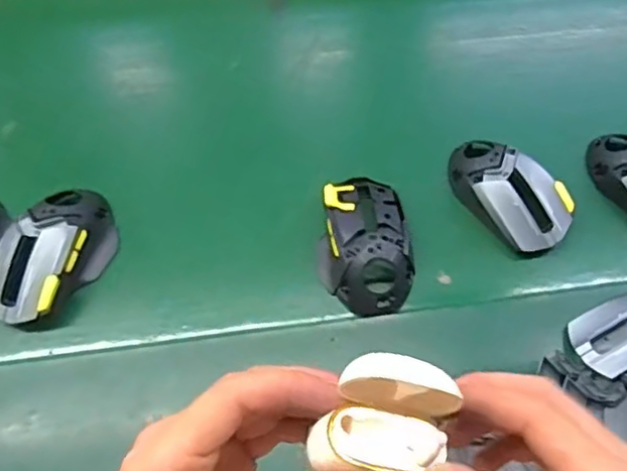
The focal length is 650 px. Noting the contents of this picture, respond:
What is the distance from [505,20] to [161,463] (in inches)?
22.63

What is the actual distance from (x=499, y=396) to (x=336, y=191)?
0.298 meters

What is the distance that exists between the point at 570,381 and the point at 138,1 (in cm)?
54.1

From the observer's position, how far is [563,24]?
64.2cm

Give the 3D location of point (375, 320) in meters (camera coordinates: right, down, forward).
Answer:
(0.049, 0.065, 0.495)

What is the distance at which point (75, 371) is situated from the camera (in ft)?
1.635

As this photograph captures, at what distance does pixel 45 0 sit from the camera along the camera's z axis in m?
0.676

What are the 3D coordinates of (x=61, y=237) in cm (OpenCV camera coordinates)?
(-18.5, 0.1, 51.0)

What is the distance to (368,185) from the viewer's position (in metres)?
0.541

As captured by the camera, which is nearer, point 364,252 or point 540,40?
point 364,252

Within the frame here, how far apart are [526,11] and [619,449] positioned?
1.718 feet

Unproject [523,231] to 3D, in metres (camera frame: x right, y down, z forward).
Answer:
(0.169, -0.003, 0.504)

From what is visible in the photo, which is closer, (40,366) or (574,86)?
(40,366)

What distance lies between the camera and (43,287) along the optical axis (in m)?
0.498

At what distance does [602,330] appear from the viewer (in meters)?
0.459

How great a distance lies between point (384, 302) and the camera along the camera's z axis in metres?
0.494

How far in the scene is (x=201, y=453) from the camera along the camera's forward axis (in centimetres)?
24.3

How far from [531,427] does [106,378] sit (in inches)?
13.58

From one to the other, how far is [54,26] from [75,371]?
36.1 centimetres

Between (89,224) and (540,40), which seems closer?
(89,224)

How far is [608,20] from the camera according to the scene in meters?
0.634
